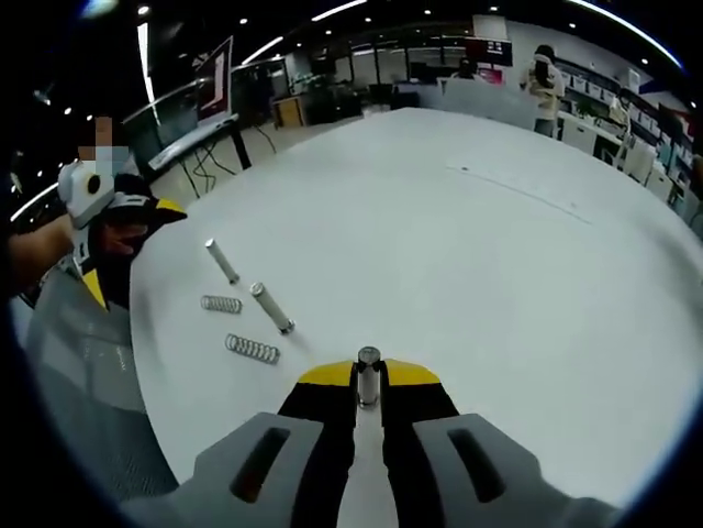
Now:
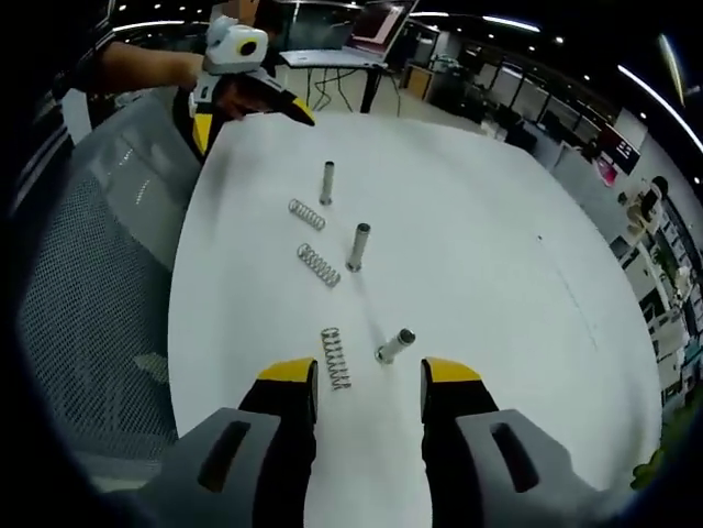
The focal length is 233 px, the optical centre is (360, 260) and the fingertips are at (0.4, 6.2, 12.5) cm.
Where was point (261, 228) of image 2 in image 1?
[191, 341]
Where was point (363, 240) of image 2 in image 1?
[269, 301]
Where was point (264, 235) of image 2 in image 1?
[196, 347]
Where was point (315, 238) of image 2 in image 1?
[238, 322]
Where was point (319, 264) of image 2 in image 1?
[252, 347]
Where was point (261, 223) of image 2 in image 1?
[190, 337]
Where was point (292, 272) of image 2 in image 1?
[233, 367]
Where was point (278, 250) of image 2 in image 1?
[212, 353]
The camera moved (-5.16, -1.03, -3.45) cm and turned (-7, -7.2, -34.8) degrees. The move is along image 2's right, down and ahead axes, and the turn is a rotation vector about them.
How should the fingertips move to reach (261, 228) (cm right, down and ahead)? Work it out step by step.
Same point in image 1: (191, 341)
Lens distortion: too large to triangulate
Depth by eye ~ 25.0 cm
Right of the camera ~ -11.4 cm
Down from the camera ~ -3.8 cm
From the fingertips = (right, down, depth) - fingertips = (-11.4, -3.8, 25.0) - (0.4, 6.2, 12.5) = (-11.8, -10.0, 12.5) cm
If I closed now, would that point be between the fingertips? no
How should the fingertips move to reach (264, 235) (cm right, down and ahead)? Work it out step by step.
Same point in image 1: (196, 347)
Lens distortion: too large to triangulate
Depth by eye ~ 24.3 cm
Right of the camera ~ -10.7 cm
Down from the camera ~ -2.8 cm
From the fingertips = (right, down, depth) - fingertips = (-10.7, -2.8, 24.3) - (0.4, 6.2, 12.5) = (-11.1, -9.0, 11.8) cm
If I closed now, would that point be between the fingertips? no
